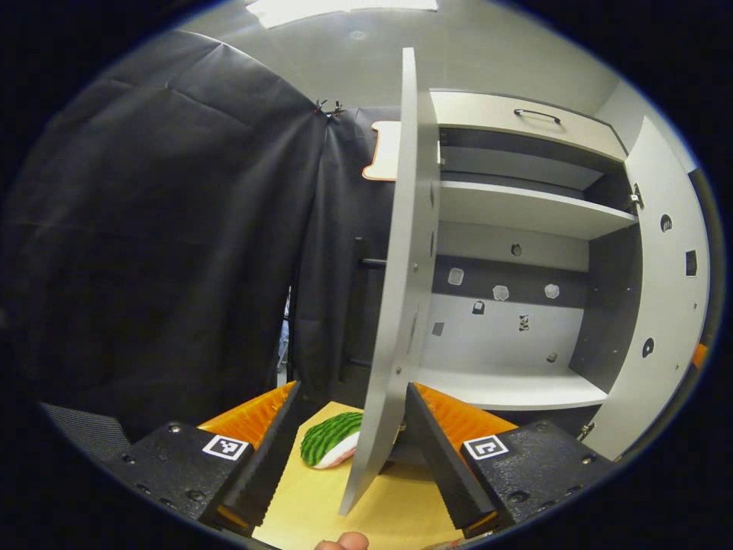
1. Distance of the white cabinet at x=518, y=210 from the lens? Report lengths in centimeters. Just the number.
46.1
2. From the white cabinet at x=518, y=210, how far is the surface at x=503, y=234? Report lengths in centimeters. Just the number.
16.1
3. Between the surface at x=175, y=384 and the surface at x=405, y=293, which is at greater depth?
surface at x=175, y=384
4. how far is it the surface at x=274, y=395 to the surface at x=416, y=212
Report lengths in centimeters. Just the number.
16.0
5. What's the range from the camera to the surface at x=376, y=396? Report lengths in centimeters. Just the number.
15.4
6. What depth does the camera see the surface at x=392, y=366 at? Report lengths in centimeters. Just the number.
15.4
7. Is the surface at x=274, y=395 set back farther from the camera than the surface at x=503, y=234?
No.
